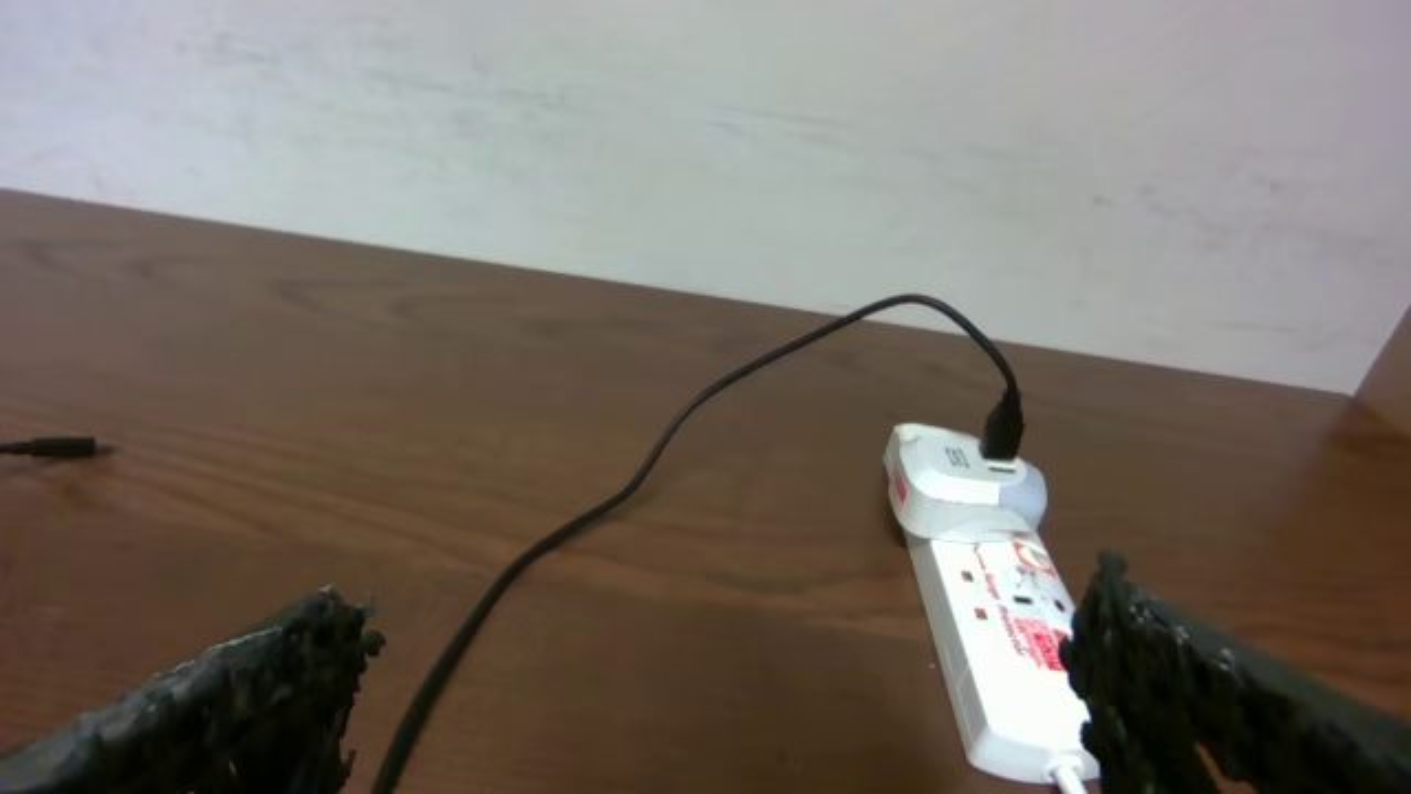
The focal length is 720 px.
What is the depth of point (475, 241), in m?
0.612
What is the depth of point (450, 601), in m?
0.304
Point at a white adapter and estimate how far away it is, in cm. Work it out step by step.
Pixel: (966, 499)
Opposite edges: (928, 620), (1063, 588)
Apparent size = √((1063 - 928)² + (620 - 588)²) = 139 px
Physical size ≈ 6.0 cm
Distance = focal length × physical size / apparent size = 720 × 6.0 / 139 = 31.1 cm
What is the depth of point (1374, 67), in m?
0.500
